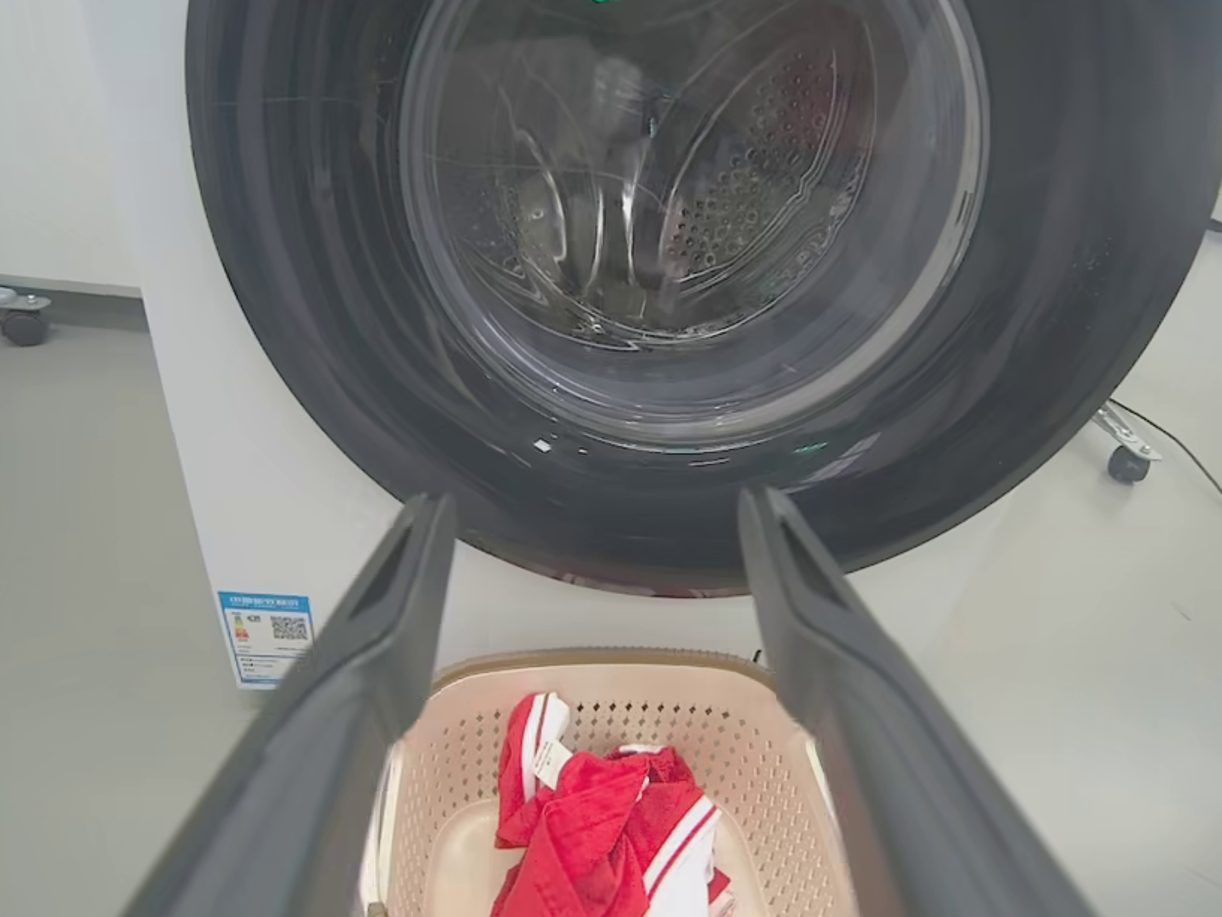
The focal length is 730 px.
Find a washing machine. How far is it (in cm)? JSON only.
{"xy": [667, 169], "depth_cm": 41.6}
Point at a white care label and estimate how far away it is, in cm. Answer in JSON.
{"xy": [268, 618], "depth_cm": 52.5}
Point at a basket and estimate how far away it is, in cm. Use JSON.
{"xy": [687, 700], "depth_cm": 51.6}
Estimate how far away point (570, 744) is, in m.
0.52
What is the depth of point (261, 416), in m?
0.43
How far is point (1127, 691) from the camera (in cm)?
72.3
